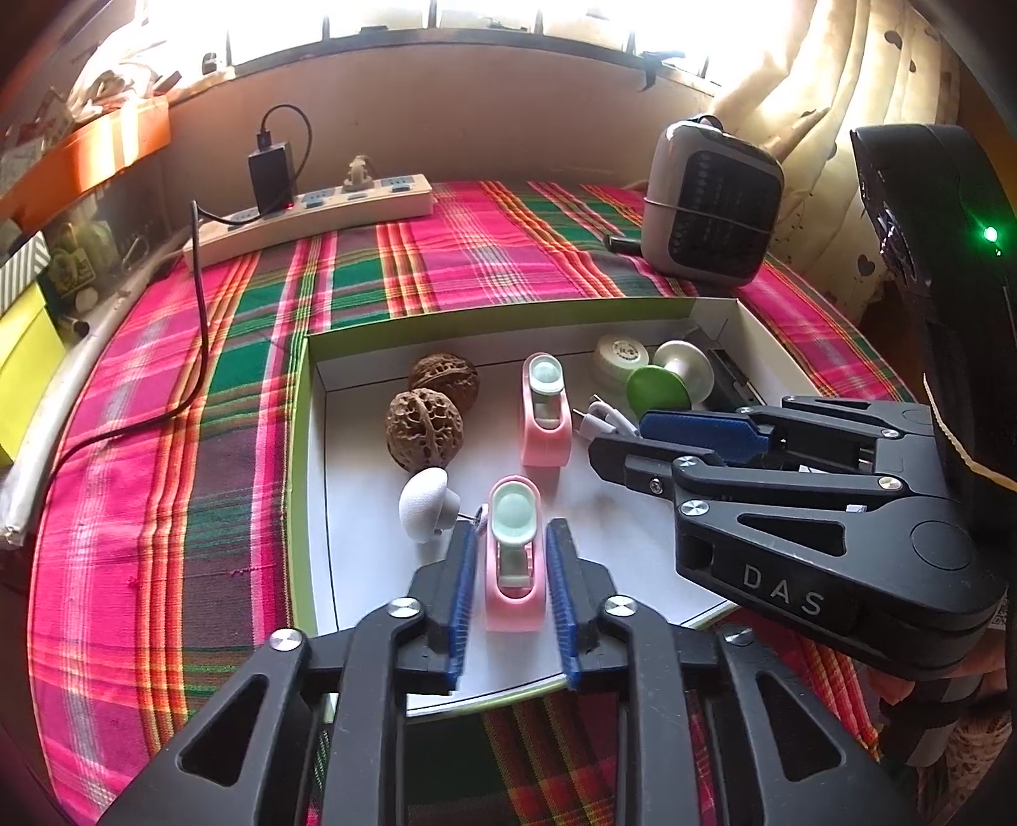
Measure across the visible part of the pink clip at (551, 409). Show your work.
True size ≈ 1.8 cm
Endpoints: (522, 409), (569, 409)
Apparent size = 569 − 522 = 47 px
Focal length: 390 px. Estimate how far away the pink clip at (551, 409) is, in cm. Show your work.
Distance from the camera = focal length × true size / apparent size = 390 × 1.8 / 47 = 14.9 cm
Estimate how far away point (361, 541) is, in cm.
13.0
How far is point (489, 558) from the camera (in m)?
0.108
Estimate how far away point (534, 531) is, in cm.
10.8
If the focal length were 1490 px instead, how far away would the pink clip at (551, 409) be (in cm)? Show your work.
Distance from the camera = focal length × true size / apparent size = 1490 × 1.8 / 47 = 57.1 cm
